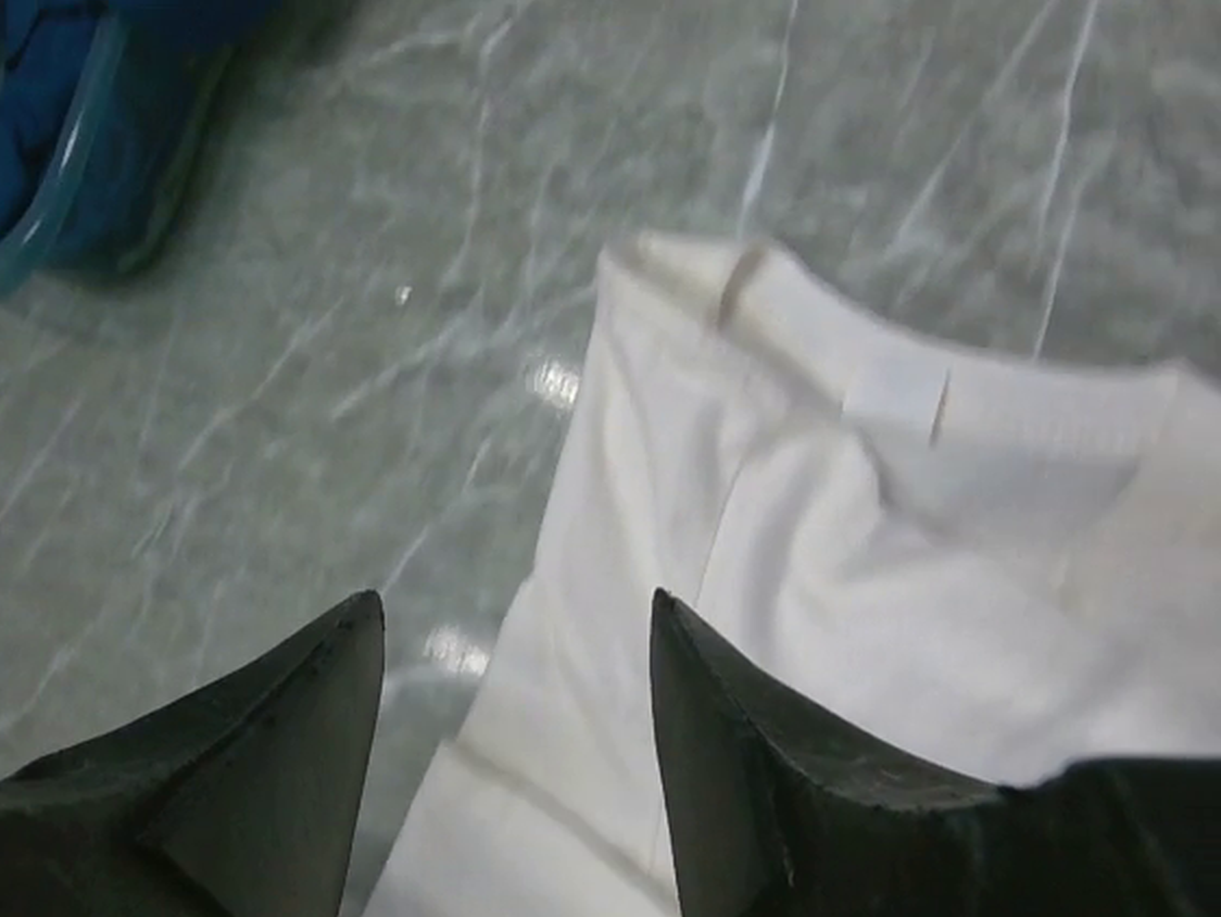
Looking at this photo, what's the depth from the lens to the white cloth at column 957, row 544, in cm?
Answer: About 28.3 cm from the camera.
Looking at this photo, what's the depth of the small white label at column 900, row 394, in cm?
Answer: About 29.4 cm from the camera.
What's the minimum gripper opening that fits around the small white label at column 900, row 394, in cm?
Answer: 2.9 cm, roughly.
